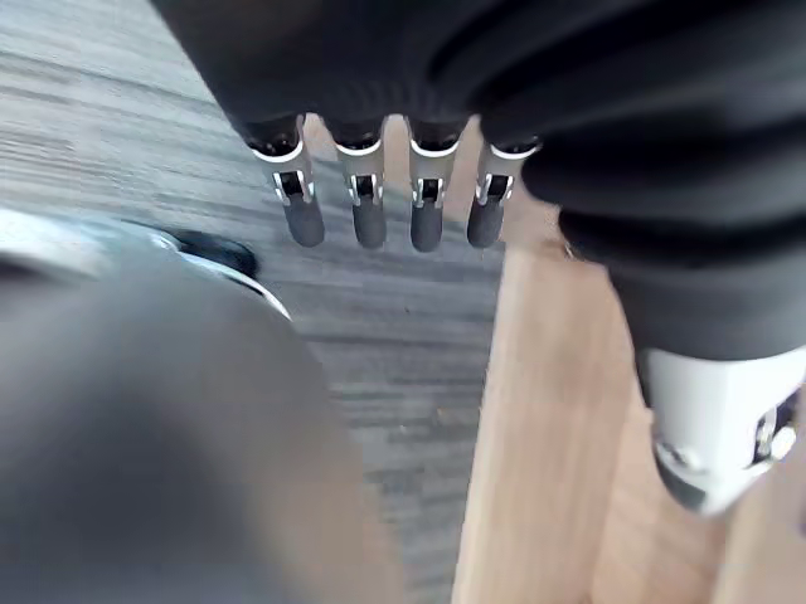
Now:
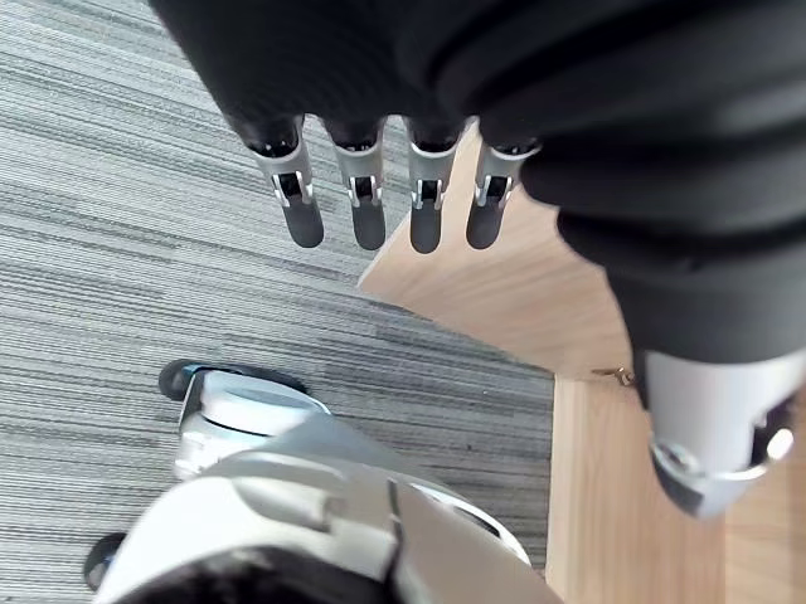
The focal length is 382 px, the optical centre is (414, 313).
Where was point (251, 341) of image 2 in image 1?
[186, 203]
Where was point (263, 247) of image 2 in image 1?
[184, 87]
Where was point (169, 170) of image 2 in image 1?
out of view
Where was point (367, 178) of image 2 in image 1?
on the gripper
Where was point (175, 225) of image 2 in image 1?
[68, 55]
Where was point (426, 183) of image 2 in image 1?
on the gripper
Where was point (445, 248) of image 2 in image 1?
hidden
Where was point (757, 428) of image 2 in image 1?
on the gripper
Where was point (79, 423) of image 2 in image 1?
hidden
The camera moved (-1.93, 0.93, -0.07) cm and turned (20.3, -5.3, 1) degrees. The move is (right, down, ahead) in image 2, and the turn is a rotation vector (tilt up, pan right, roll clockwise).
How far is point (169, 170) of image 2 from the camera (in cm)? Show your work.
Match in image 1: out of view, so can't triangulate
Depth by eye ≈ 60.3 cm
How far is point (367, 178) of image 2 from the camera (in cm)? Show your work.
Match in image 1: it moves with the camera, so can't triangulate
Depth by eye ≈ 14.2 cm
